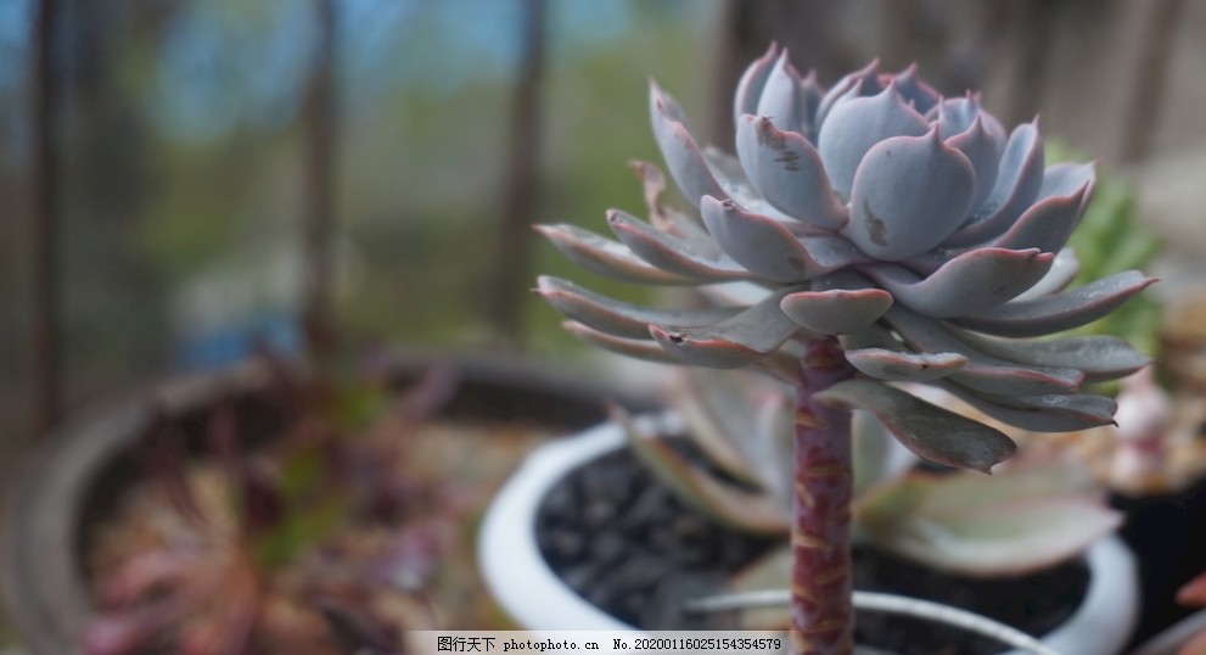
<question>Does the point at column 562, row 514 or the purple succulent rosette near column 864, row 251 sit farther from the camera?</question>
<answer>the point at column 562, row 514</answer>
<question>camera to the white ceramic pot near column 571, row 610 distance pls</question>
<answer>13.6 inches</answer>
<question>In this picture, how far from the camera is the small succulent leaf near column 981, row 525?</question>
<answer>14.4 inches</answer>
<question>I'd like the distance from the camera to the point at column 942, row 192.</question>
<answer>10.5 inches</answer>
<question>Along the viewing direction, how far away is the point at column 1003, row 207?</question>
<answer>11.0 inches</answer>
